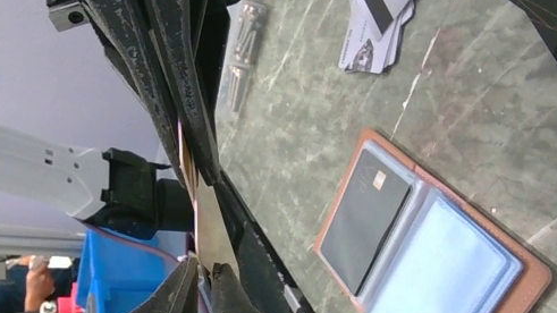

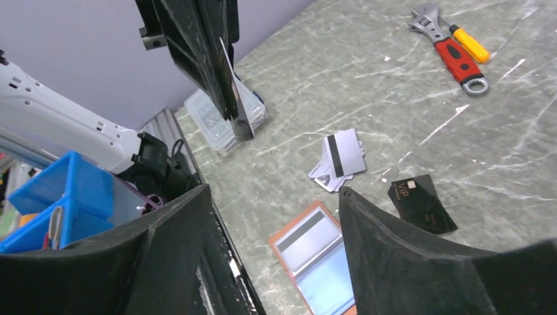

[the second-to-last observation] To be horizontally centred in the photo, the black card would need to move left.
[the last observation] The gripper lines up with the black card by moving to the right.
